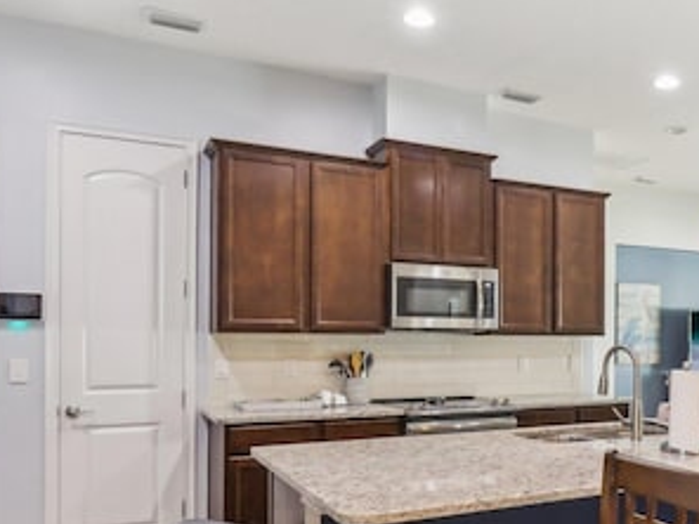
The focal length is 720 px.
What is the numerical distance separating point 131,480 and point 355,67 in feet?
8.76

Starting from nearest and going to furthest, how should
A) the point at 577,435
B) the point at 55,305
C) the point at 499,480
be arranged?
1. the point at 499,480
2. the point at 577,435
3. the point at 55,305

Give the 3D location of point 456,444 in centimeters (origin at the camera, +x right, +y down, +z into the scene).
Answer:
(40, 67, 260)

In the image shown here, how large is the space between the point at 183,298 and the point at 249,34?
4.88 feet

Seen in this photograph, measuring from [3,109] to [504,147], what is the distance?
299 cm

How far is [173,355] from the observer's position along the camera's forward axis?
4326 millimetres

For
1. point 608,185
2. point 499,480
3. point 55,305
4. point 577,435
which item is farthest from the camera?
point 608,185

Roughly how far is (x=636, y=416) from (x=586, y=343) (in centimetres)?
303

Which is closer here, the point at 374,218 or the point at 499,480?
the point at 499,480

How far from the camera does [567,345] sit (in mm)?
5350

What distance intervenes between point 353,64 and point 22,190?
1.88m

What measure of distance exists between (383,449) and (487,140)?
10.1 feet

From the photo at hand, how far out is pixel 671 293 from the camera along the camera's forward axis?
23.3 ft

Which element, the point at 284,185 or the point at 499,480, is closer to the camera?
the point at 499,480

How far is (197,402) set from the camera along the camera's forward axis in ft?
14.2

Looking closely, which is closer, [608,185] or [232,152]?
[232,152]

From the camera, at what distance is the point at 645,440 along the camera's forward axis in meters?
2.61

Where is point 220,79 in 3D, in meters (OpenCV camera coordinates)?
(-0.70, -1.04, 4.58)

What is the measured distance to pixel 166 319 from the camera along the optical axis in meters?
4.34

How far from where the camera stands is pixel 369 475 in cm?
207

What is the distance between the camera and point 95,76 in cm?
436

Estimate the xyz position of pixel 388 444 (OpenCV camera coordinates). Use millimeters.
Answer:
(150, 681, 2669)

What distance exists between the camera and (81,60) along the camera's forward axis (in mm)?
4349
